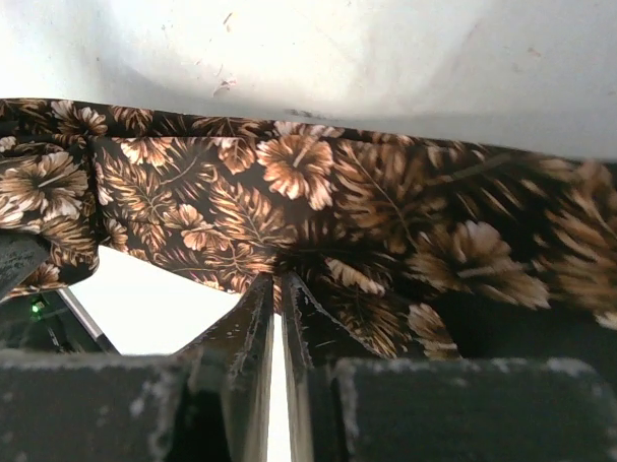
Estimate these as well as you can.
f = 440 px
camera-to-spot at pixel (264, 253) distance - 14 centimetres
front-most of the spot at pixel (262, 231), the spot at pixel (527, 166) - The spot at pixel (527, 166)
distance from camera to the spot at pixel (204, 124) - 13 centimetres
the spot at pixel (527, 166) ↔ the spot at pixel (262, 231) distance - 7 centimetres
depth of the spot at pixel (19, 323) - 33 centimetres
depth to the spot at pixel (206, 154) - 13 centimetres
